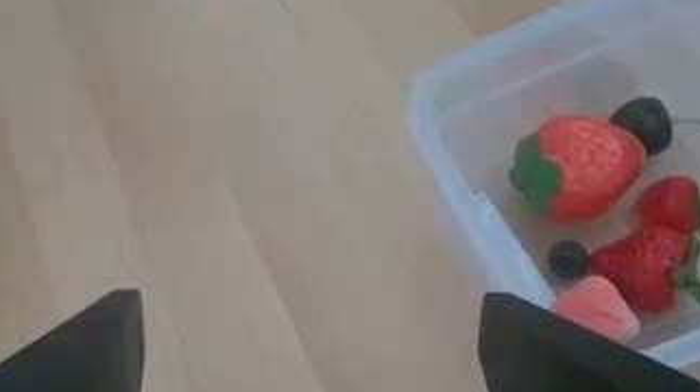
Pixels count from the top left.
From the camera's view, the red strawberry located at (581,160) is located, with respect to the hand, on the right.
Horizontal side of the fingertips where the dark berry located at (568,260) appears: right
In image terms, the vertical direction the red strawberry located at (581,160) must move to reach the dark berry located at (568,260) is down.
